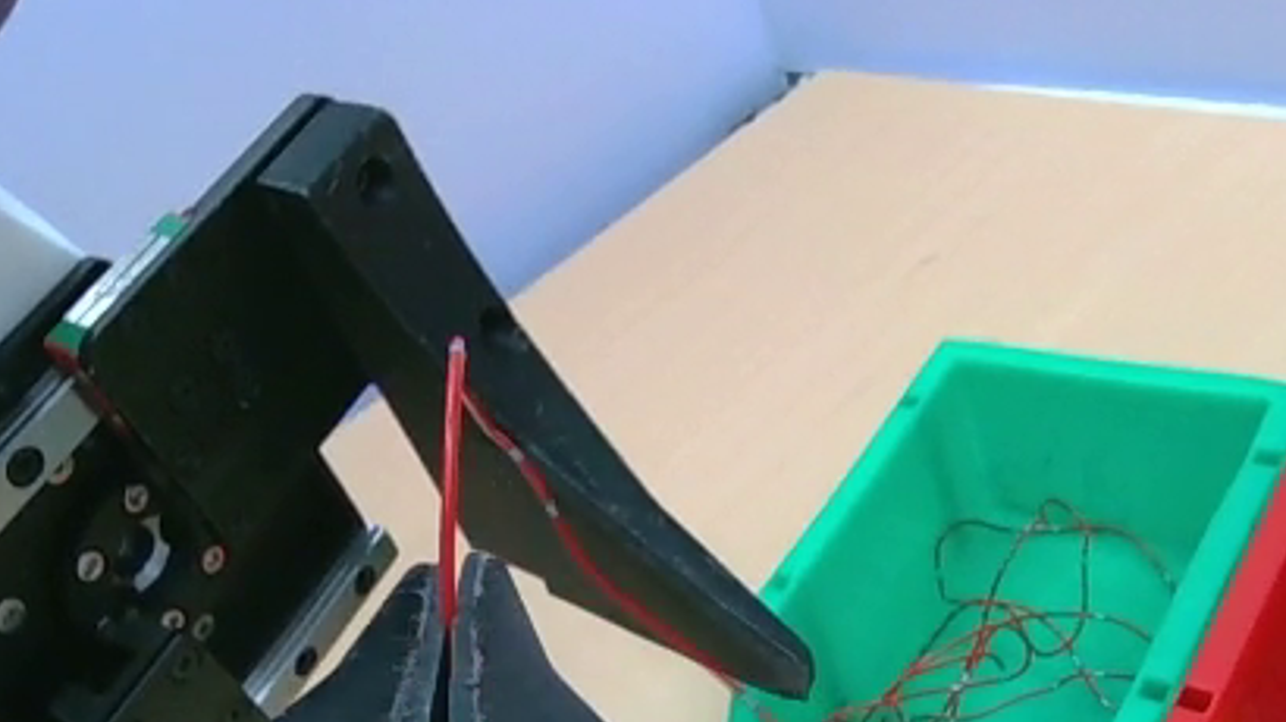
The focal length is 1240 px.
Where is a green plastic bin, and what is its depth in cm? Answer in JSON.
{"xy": [917, 566], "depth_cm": 43.6}
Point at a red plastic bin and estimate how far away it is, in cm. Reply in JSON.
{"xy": [1265, 720], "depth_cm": 32.7}
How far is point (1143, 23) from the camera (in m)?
0.64
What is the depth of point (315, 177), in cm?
18.4
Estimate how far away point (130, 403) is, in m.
0.18
